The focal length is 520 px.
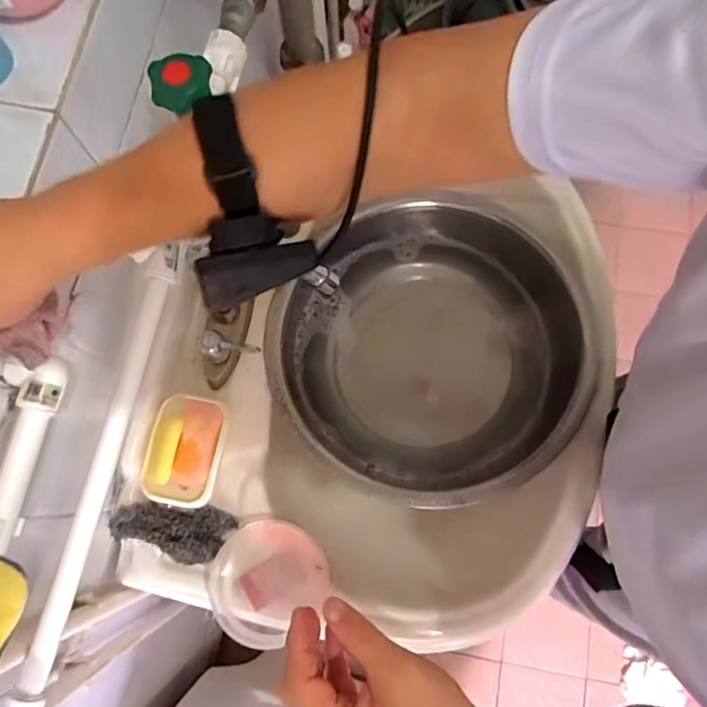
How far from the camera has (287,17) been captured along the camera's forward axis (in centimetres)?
82.4

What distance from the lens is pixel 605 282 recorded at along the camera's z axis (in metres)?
0.60

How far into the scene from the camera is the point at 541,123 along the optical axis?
24.6cm

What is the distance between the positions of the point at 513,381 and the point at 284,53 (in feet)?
2.17

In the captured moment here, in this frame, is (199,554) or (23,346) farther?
(199,554)

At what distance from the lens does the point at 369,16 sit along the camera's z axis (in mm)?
1266

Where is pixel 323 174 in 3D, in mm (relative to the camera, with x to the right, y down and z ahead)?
(-16, -95, 279)

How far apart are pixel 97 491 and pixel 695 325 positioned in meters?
0.52

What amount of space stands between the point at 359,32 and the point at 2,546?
1.35 metres

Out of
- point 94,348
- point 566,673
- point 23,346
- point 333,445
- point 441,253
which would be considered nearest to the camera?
point 23,346

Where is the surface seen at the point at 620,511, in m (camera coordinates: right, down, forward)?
(0.184, 0.110, 0.360)

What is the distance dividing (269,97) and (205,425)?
0.37m

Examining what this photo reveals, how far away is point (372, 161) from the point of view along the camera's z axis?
300mm

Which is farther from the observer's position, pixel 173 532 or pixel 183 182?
pixel 173 532

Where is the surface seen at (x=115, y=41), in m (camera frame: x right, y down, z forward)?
(-0.283, -0.370, 0.619)

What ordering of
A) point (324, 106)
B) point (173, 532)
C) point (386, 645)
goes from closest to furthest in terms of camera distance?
1. point (324, 106)
2. point (386, 645)
3. point (173, 532)

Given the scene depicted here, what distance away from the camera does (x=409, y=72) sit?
26.8cm

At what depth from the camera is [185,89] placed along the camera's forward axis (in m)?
0.43

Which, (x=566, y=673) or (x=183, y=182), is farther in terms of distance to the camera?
(x=566, y=673)

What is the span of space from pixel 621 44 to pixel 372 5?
4.080 feet

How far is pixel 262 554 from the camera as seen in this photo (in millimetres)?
547

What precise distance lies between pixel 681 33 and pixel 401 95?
0.12 m

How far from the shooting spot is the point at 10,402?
377mm
